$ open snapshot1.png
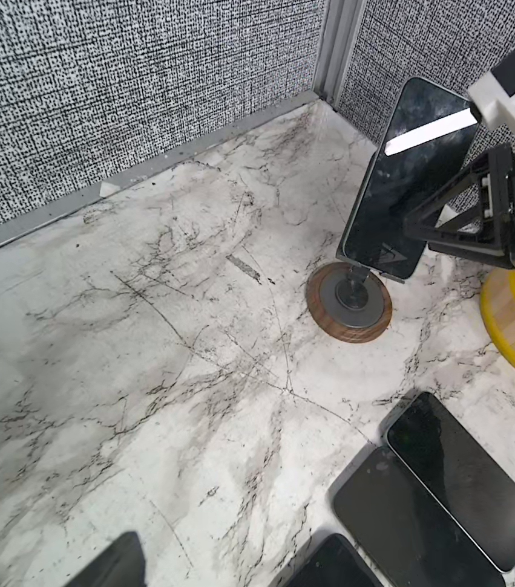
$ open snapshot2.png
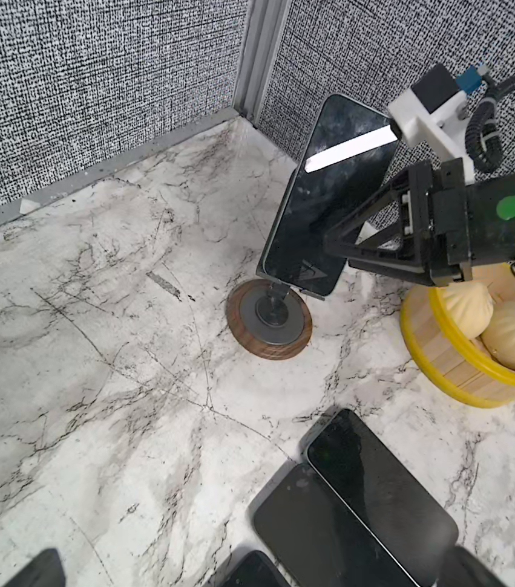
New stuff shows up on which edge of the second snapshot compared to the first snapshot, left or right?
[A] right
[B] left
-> A
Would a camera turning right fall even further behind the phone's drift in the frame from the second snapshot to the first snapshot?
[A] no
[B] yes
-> A
